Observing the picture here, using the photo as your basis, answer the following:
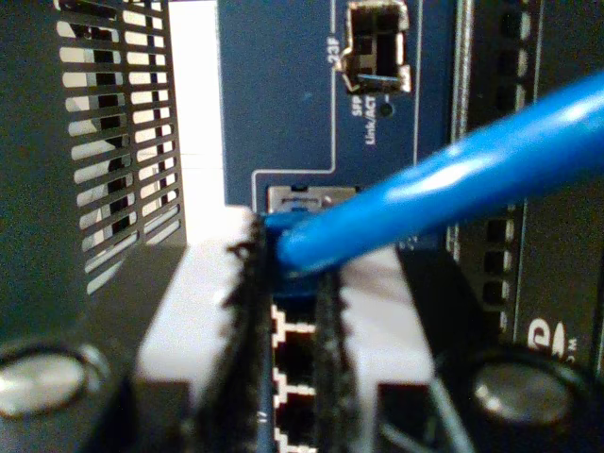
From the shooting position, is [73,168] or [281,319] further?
[73,168]

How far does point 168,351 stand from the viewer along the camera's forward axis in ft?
0.221

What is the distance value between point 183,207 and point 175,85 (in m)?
0.112

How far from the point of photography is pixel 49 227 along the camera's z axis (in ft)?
1.075

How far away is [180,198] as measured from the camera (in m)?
0.535

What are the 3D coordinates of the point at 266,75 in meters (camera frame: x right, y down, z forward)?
(-0.008, -0.029, 0.111)

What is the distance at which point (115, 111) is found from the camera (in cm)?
39.8

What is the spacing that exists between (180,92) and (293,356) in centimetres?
45.8

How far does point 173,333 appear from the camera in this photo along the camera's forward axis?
70mm

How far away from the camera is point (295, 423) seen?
13.0cm

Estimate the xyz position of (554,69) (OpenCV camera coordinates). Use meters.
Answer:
(0.041, -0.026, 0.096)

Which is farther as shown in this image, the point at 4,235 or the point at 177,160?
the point at 177,160

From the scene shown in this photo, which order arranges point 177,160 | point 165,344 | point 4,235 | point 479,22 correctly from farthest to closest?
point 177,160 → point 4,235 → point 479,22 → point 165,344

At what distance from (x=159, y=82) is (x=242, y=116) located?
0.417m

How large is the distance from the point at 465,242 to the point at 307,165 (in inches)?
1.34

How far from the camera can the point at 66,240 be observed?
344mm

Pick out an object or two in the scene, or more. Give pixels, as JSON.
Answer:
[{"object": "cable", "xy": [443, 188]}]

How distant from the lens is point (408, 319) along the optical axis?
2.86 inches
